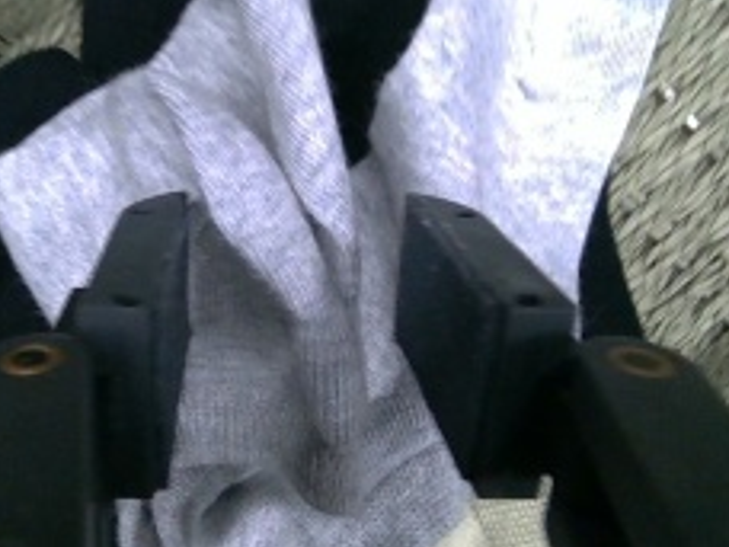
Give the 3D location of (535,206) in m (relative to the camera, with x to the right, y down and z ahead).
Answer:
(0.034, -0.014, 0.149)

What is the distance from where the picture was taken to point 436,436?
0.369 ft

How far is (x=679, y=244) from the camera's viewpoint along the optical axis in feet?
0.60

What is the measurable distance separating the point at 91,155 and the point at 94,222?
1.1 centimetres

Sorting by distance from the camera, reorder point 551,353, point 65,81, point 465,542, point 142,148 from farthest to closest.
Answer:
point 465,542
point 65,81
point 142,148
point 551,353

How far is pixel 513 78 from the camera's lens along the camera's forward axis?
0.15m

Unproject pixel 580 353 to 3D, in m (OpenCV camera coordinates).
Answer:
(0.023, 0.008, 0.079)

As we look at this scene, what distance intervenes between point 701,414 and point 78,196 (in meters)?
0.09

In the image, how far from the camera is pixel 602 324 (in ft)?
0.51

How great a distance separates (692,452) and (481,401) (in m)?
0.02

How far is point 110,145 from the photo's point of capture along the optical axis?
0.11 metres

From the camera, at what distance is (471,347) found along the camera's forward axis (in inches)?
3.28

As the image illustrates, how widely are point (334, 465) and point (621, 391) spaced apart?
0.174 feet

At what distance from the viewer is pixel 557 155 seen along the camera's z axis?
0.497ft

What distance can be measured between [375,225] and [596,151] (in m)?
0.06

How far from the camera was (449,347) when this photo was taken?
0.293ft

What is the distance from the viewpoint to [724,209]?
0.605 ft

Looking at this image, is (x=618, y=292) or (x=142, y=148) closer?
(x=142, y=148)

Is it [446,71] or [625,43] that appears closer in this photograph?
[446,71]

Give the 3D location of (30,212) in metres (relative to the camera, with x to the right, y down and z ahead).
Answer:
(-0.058, -0.011, 0.113)

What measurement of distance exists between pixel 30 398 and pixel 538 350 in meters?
0.05

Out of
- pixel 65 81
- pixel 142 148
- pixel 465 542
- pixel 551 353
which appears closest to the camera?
pixel 551 353
